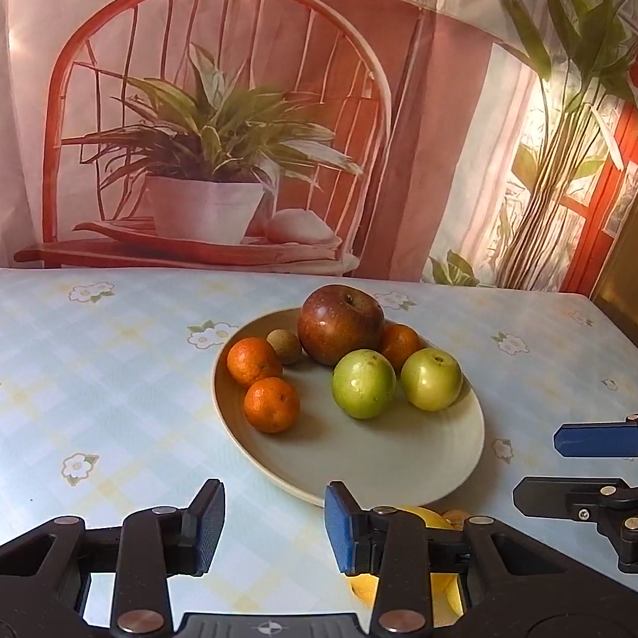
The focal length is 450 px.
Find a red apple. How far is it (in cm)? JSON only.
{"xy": [341, 324], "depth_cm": 31.1}
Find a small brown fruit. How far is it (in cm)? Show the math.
Position in the image: (284, 346)
Edges: (276, 329), (297, 362)
Span in pixels = √((297 − 276)² + (362 − 329)²) = 39 px
Real span ≈ 2.9 cm
Depth = focal length × real span ÷ span in pixels = 450 × 2.9 ÷ 39 = 33.5 cm
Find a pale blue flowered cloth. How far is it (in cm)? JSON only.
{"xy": [43, 388], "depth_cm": 30.1}
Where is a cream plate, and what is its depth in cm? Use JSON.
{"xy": [399, 459], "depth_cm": 28.9}
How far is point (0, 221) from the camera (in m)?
0.465
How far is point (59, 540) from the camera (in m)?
0.086
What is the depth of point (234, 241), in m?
0.538
